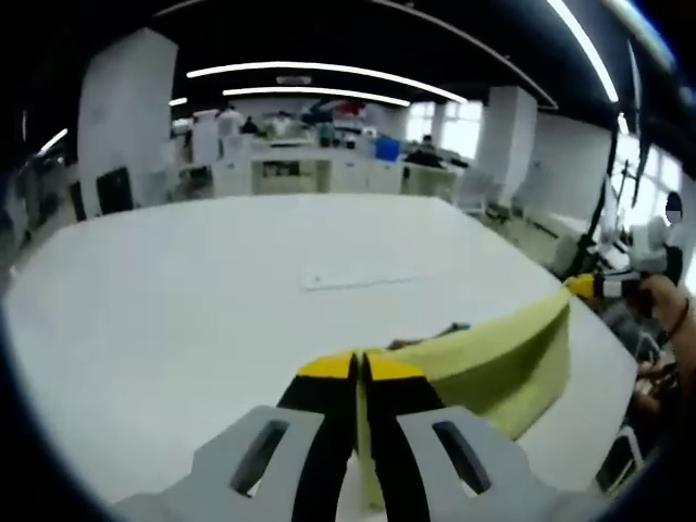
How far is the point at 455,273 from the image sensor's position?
1.681 feet

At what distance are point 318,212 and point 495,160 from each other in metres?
4.284

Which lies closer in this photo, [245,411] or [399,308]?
[245,411]

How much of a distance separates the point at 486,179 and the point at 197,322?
275.4 cm

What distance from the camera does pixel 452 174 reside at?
8.053ft

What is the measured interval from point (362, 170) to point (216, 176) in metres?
1.422

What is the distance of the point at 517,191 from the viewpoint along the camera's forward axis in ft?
10.775

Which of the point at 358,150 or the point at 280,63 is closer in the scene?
the point at 358,150

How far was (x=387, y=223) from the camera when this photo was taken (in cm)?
72.9

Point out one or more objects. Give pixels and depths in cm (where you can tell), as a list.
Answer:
- white table (163, 314): 29.0 cm
- garment (496, 355)

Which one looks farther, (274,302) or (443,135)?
(443,135)

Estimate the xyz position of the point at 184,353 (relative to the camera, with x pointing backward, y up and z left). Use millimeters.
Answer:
(-242, -143, 249)

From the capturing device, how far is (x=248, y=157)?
1.808 m

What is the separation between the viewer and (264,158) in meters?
1.894

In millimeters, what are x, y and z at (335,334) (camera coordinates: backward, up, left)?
(-330, -118, 32)

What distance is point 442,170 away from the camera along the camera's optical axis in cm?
247.0

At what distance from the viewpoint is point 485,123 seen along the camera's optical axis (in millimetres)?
3592

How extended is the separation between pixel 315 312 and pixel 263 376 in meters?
0.141
